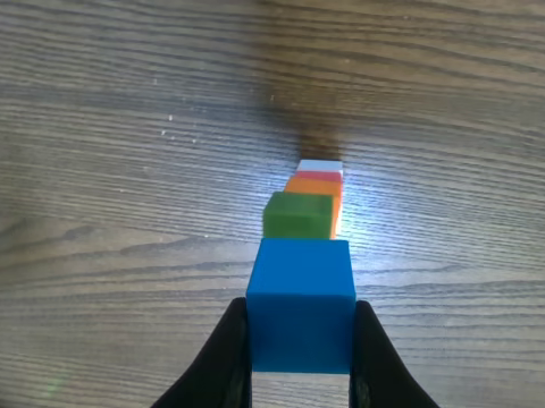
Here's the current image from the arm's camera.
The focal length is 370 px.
[request] Of the blue cube @ (301, 297) and the spot at (233, 186), which has the smaller depth?
[reply] The blue cube @ (301, 297).
[request] Pick the farther one: the spot at (26, 258) or the spot at (413, 44).
[reply] The spot at (26, 258).
[request] i need the depth for the spot at (434, 244)
Measure in mm.
[reply] 236mm.
[request] From where this photo was taken, how far away is the spot at (240, 138)? Measure in mm.
[reply] 235mm.
[request] The spot at (449, 279) is how far from the camera? Measure in mm.
[reply] 242mm.
[request] From this vantage point, how far off is the spot at (436, 238)? Measure in mm.
[reply] 235mm.
[request] Compute the norm of the vector from the blue cube @ (301, 297) to the spot at (233, 186). Measure in mm.
[reply] 168mm.
